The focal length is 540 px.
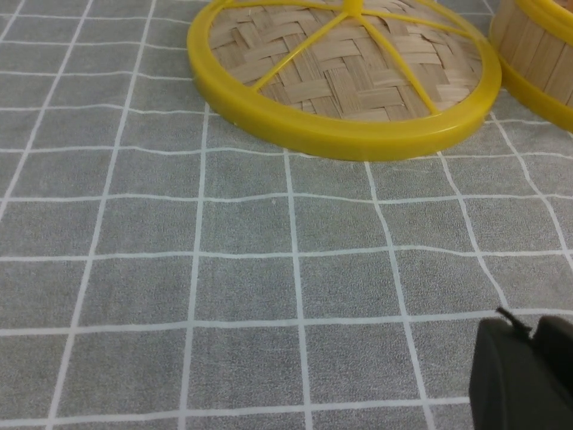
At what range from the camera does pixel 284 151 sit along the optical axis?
0.313 metres

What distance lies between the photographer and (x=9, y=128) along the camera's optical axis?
1.010ft

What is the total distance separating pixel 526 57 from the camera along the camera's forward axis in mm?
359

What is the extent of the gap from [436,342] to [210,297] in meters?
0.099

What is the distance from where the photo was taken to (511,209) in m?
0.292

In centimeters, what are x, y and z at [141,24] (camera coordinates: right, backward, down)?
(-10.7, -40.8, -14.1)

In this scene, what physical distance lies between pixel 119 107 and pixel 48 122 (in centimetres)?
4.0

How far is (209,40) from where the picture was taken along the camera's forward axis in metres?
0.358

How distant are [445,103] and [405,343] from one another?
167 mm

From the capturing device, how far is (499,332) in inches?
4.11

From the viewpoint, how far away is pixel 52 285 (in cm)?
23.4

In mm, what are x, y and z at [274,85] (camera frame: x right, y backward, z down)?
(-7, -326, -78)

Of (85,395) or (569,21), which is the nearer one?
(85,395)

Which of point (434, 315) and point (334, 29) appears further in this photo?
point (334, 29)

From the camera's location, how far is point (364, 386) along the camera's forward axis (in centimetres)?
21.1

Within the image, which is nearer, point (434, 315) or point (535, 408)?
point (535, 408)

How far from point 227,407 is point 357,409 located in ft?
0.161

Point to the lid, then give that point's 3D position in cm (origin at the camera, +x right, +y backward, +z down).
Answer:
(347, 77), at (3.7, -33.1, -8.5)
